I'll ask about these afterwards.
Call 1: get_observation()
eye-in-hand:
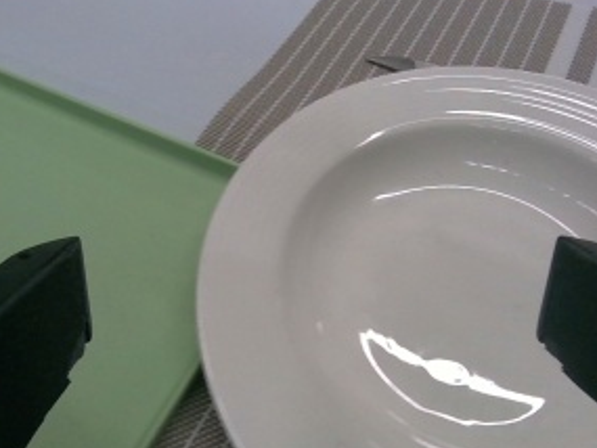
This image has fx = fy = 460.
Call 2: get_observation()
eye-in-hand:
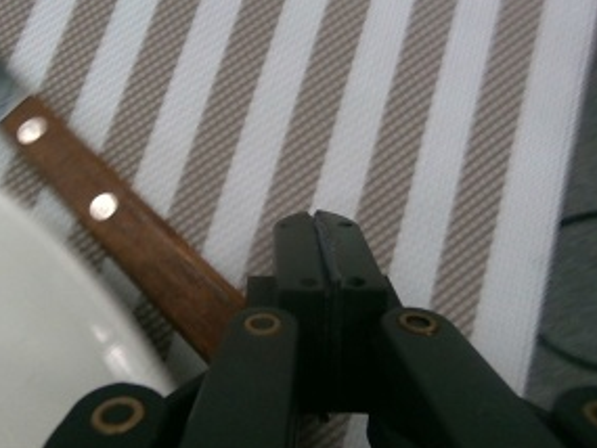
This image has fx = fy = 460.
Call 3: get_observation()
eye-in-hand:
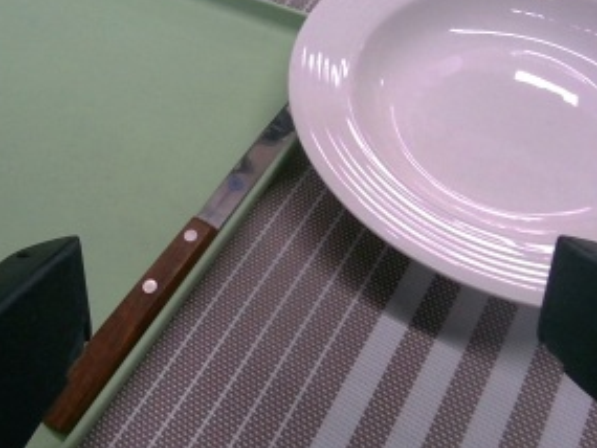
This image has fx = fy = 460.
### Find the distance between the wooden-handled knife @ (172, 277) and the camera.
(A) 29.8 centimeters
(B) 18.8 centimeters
B

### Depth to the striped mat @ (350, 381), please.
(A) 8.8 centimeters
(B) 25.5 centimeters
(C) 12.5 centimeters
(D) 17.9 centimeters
D

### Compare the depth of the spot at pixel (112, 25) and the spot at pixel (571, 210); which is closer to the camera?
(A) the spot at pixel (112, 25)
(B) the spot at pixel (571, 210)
B

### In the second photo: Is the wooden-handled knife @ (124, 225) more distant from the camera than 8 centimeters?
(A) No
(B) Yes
B

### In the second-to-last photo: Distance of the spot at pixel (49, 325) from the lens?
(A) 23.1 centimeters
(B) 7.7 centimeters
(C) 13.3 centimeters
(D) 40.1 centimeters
B

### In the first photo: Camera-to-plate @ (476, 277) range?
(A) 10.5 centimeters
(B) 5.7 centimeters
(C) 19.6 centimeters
C

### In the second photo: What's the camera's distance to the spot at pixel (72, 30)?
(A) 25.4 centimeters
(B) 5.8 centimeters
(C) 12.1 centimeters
C

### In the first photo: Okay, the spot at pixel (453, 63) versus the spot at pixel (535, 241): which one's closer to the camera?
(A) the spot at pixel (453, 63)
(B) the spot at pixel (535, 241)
B

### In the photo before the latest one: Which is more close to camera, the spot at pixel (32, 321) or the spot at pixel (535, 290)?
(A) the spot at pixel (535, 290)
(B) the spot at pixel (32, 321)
B

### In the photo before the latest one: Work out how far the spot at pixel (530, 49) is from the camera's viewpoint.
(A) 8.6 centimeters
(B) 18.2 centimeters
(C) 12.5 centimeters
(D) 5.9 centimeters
C

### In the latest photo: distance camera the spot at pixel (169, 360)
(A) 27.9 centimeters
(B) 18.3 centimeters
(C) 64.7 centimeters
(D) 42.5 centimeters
B

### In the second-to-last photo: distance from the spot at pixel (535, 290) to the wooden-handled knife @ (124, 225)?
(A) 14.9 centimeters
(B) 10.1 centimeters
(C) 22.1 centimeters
B

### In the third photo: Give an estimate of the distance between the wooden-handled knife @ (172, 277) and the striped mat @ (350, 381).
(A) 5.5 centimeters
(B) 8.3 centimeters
B

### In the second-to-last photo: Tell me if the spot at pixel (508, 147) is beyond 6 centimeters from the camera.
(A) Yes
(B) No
A

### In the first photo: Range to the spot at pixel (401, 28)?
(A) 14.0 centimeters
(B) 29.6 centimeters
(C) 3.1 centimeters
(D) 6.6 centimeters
B

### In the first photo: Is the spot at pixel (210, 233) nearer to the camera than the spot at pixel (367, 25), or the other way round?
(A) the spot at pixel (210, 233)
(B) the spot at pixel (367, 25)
A

